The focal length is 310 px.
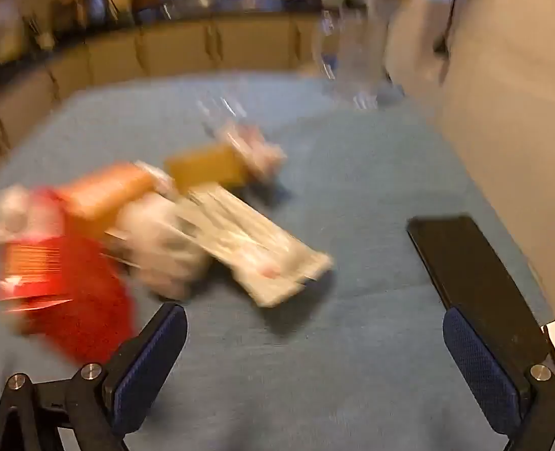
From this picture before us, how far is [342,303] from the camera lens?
213 mm

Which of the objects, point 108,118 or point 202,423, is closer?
point 202,423

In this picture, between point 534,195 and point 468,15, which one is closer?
point 534,195

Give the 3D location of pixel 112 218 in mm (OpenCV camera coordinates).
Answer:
(-126, -4, 211)

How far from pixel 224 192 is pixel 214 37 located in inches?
53.18

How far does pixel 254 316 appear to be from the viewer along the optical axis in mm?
207

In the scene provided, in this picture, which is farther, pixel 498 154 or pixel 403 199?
pixel 498 154

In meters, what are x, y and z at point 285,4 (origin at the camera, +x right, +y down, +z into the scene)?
(0.006, -1.207, 1.388)

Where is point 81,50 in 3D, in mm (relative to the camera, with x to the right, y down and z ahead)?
(-1043, -865, 1165)

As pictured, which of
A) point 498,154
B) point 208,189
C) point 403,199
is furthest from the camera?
point 498,154

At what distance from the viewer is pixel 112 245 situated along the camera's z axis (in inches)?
8.26

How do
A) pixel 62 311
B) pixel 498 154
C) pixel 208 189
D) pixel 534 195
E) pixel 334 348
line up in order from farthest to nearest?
pixel 498 154
pixel 534 195
pixel 208 189
pixel 334 348
pixel 62 311

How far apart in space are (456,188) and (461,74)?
37.1 cm

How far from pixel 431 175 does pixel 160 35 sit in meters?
1.445

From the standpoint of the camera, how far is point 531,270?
0.221 m

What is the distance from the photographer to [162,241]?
0.195 m

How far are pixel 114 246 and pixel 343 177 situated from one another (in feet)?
0.776

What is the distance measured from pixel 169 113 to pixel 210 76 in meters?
1.078

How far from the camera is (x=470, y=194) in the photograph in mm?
307

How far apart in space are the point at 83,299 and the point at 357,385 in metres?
0.158

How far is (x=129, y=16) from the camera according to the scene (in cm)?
117.2

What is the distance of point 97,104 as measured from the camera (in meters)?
0.515

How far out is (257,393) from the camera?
0.166 meters
